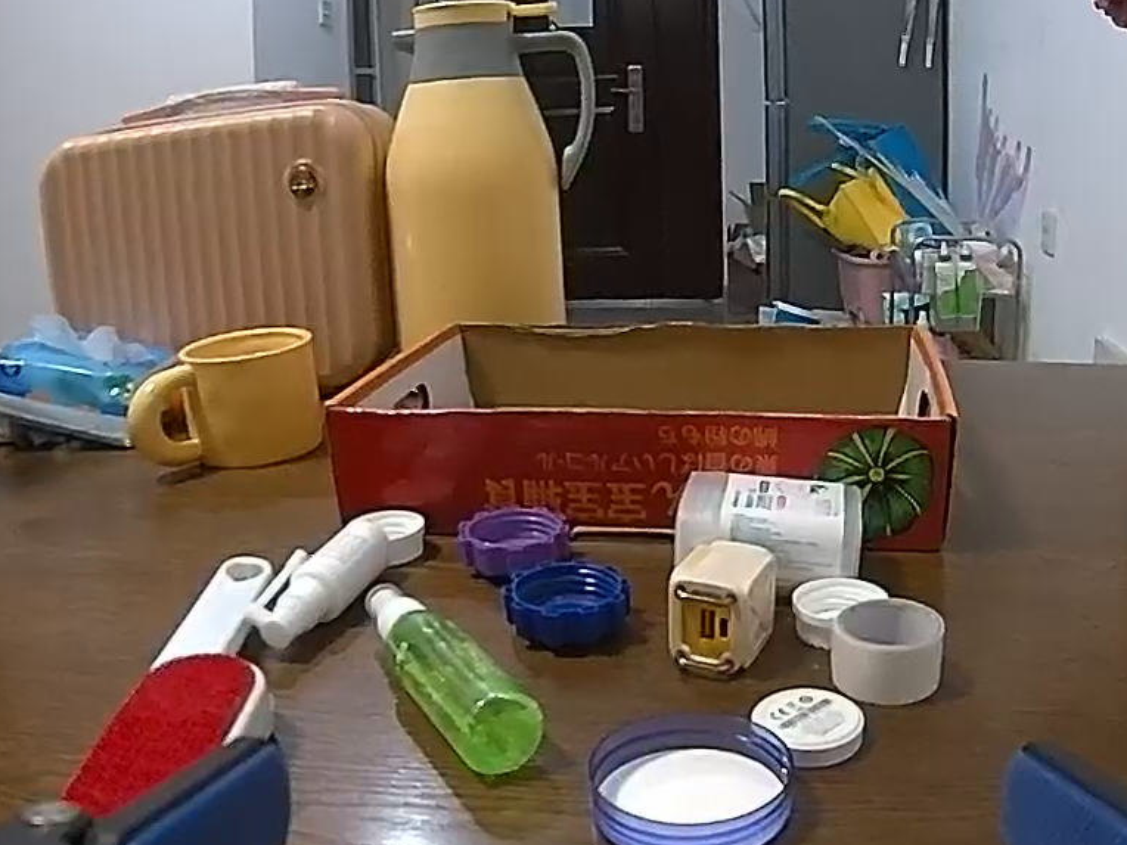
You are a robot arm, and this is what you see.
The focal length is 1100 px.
Which would survive longer if the image were gradually cropped from the right: the white nasal spray or the white bottle at (781, 527)? the white nasal spray
Were the wrist camera rolled upside down about its lens axis, would the white nasal spray show up to the left or right of the white bottle at (781, 527)? right
To push the green spray bottle at (456, 682) toward the yellow charger cube at (717, 615), which side of the green spray bottle at (456, 682) does my hand go on, left or right, from the camera's view? left
